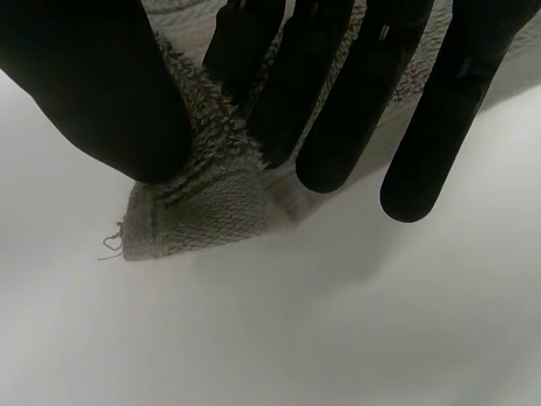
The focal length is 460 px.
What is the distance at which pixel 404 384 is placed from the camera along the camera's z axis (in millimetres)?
180

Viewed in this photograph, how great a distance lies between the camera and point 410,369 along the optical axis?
18.1cm

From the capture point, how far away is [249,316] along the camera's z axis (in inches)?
7.09

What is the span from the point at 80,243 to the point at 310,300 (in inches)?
3.69

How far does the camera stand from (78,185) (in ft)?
0.606

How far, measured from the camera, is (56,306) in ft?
0.585

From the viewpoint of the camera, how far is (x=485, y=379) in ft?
0.598

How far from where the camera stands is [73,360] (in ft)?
0.577

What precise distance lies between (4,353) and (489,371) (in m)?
0.190

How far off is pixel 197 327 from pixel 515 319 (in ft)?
0.416

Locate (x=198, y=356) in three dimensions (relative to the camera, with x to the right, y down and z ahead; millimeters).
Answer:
(-28, 59, 178)

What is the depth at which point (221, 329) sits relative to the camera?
0.179 meters

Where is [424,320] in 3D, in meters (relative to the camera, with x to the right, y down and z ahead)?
(0.061, 0.047, 0.183)

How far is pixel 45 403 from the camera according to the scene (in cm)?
17.3

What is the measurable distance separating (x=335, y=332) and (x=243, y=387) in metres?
0.041

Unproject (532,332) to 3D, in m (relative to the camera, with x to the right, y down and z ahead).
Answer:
(0.105, 0.052, 0.185)

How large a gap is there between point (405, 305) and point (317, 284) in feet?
0.118

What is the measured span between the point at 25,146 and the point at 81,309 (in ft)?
0.231
